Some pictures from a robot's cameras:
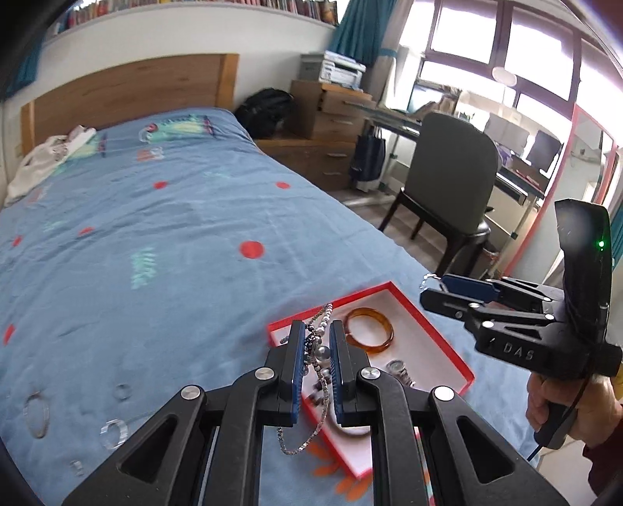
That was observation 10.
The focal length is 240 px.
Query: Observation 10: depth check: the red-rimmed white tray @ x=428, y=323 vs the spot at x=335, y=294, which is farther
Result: spot at x=335, y=294
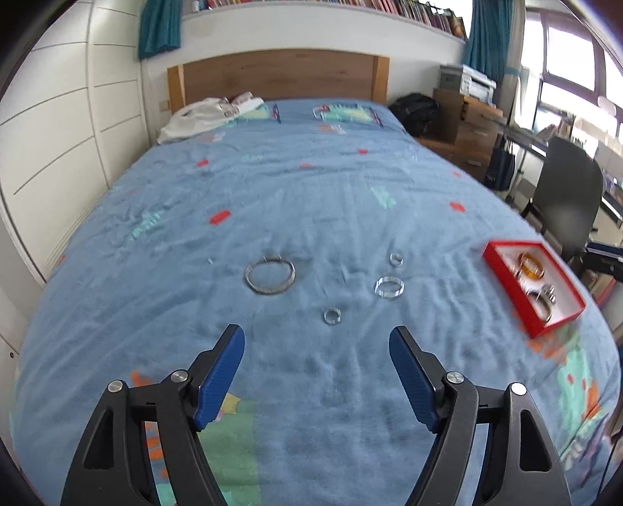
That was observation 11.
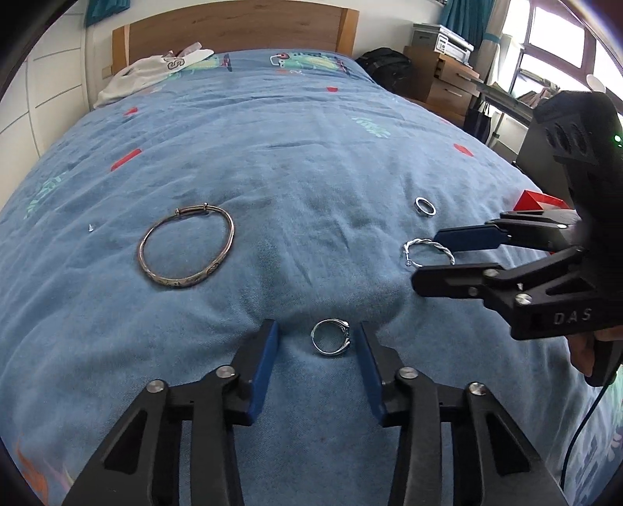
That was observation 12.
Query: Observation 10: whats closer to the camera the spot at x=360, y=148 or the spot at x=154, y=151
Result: spot at x=154, y=151
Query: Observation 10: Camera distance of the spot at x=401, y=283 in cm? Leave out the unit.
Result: 41.5
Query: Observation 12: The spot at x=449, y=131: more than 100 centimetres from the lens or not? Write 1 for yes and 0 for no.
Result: 0
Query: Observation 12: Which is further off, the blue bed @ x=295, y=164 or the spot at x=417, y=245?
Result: blue bed @ x=295, y=164
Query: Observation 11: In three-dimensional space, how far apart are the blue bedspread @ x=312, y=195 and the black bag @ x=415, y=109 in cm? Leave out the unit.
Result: 141.3
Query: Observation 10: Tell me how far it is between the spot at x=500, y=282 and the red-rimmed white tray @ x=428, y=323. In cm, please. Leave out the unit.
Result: 15.9
